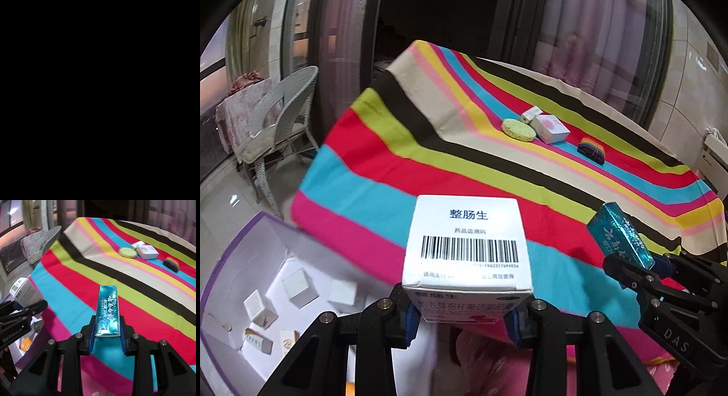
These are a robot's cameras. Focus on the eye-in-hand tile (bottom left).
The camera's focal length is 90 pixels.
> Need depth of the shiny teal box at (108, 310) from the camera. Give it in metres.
Around 0.107 m.
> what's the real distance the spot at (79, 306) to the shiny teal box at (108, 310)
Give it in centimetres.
Around 10.1 cm.
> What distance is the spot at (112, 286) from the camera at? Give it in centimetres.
Around 12.7 cm.
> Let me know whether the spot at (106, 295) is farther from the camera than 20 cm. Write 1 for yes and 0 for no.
0
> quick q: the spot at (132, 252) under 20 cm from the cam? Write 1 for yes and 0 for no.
0
